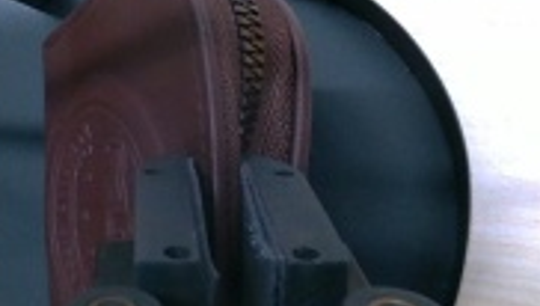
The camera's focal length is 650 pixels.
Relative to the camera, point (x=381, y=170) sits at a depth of 0.195 m.
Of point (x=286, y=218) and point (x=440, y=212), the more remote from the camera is point (x=440, y=212).
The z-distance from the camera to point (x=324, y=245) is 0.084 m.
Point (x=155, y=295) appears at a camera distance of 0.076 m.
